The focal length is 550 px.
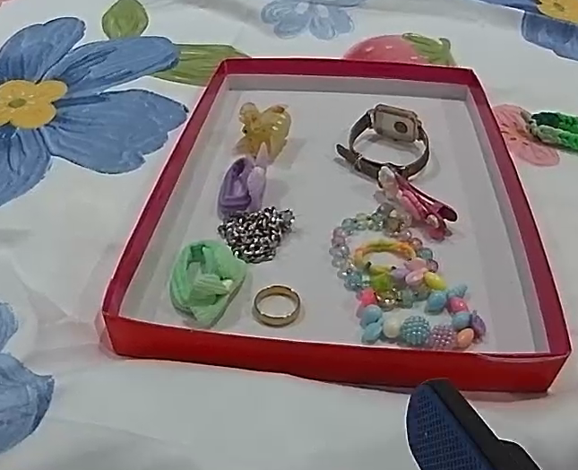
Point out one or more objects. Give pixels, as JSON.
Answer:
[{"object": "bead bracelets", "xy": [404, 296]}]

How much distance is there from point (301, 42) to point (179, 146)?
228mm

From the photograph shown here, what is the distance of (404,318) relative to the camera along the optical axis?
0.882ft

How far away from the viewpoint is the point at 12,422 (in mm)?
178

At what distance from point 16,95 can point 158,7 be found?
185mm

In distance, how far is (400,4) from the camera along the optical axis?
0.530 meters

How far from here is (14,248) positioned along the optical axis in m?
0.292

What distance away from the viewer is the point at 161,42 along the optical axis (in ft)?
1.584

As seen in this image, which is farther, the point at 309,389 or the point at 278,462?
the point at 309,389

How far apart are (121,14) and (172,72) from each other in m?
0.131

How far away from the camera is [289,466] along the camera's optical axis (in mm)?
185

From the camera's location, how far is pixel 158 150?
14.85 inches

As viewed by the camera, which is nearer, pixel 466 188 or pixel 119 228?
pixel 119 228

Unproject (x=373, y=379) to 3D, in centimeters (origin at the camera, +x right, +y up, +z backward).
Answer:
(3.7, -6.1, -23.0)

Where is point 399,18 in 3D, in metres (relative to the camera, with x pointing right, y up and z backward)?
(0.119, 0.215, -0.525)

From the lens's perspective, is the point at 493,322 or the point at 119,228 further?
the point at 119,228

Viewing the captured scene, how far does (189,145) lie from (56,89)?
159 mm

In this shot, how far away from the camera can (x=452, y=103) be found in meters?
0.438
